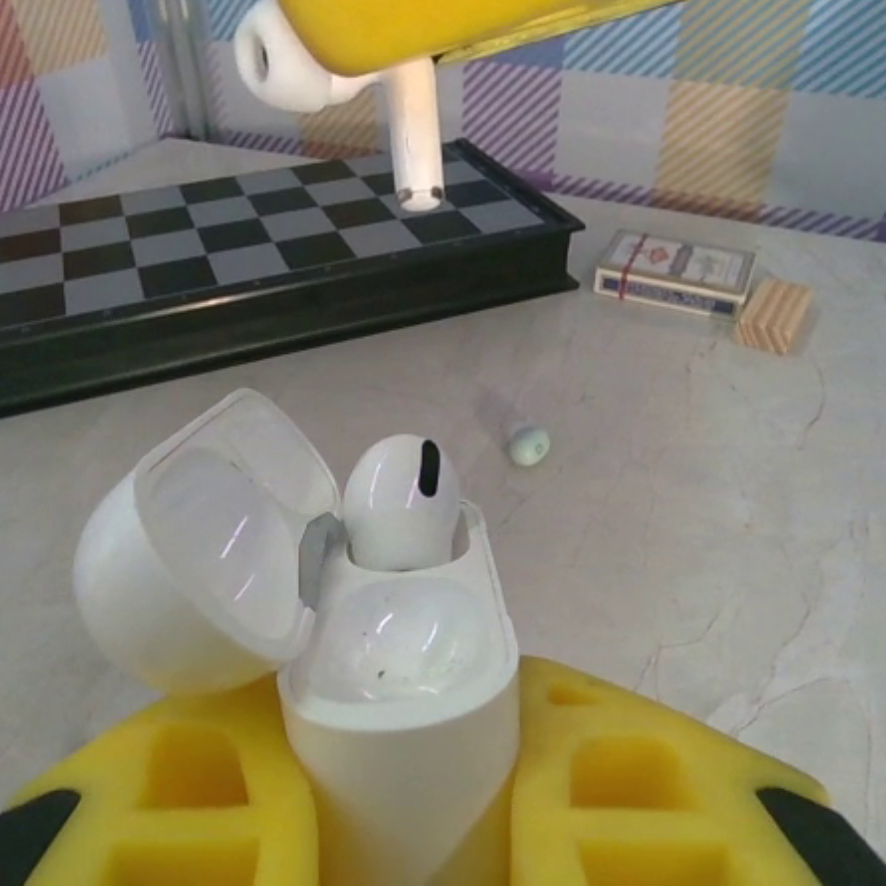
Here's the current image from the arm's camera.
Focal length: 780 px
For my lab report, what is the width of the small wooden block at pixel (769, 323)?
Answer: About 3.1 cm.
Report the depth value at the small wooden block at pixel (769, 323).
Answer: About 43.3 cm.
